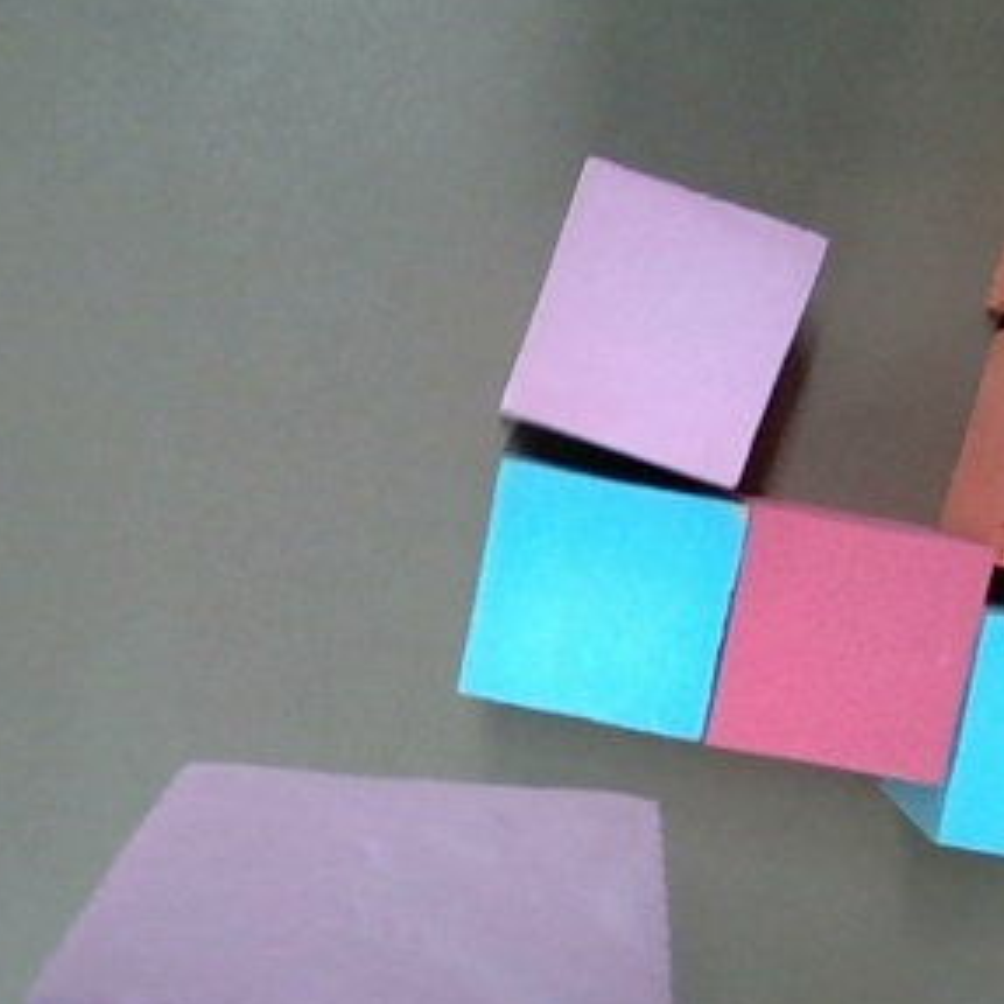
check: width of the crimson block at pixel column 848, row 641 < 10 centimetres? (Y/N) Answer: Y
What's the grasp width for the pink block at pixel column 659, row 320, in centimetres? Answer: For the pink block at pixel column 659, row 320, the width is 5.9 centimetres.
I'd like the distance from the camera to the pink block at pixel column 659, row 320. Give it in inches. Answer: The distance between the lens and the pink block at pixel column 659, row 320 is 12.5 inches.
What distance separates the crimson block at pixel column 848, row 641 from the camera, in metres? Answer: The distance from the camera to the crimson block at pixel column 848, row 641 is 0.326 metres.
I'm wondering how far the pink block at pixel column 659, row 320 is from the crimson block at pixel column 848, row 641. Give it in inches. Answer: distance from the crimson block at pixel column 848, row 641 to the pink block at pixel column 659, row 320 is roughly 3.5 inches
